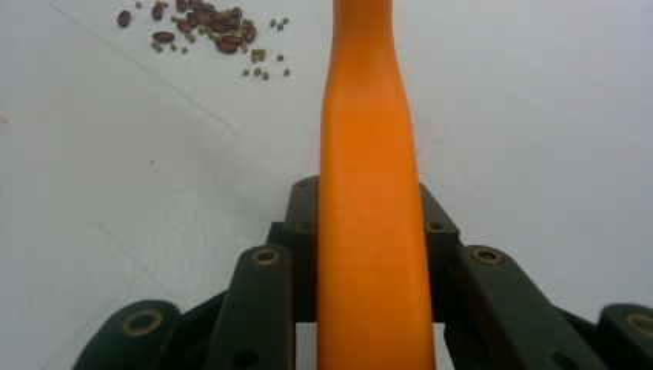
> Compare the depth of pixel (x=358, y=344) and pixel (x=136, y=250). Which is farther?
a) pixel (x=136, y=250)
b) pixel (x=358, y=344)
a
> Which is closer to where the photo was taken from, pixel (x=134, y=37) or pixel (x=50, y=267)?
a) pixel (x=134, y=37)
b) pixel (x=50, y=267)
b
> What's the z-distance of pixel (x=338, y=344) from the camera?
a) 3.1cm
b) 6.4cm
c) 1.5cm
b
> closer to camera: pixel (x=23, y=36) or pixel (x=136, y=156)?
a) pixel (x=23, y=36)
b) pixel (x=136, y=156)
b
